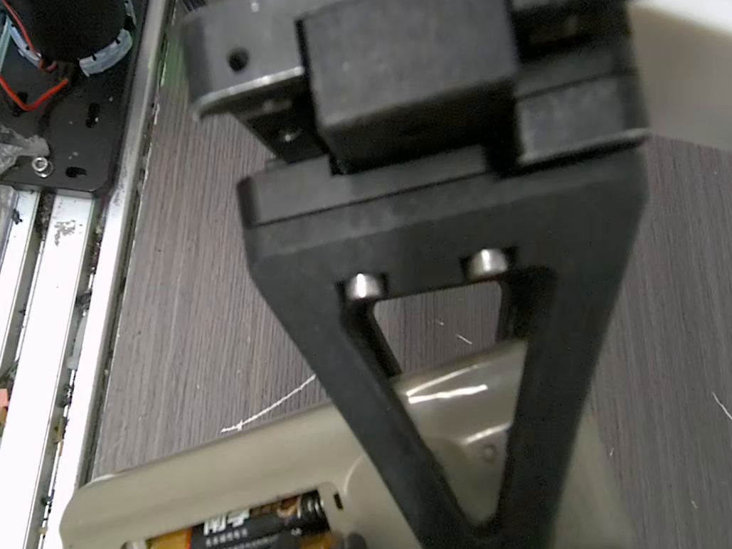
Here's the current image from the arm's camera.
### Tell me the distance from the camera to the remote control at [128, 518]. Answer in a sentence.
The camera is 10.8 centimetres from the remote control at [128, 518].

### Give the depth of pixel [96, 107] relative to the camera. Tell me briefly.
About 27.0 centimetres from the camera.

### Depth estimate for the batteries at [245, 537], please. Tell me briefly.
About 10.6 centimetres.

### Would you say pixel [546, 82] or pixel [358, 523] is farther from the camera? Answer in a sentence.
Pixel [358, 523] is the farther one.

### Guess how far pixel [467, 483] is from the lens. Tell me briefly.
Looks like 9.9 centimetres.

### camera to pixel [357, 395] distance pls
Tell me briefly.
9.0 centimetres or so.

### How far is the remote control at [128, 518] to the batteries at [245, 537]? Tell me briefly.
Approximately 2.9 centimetres.

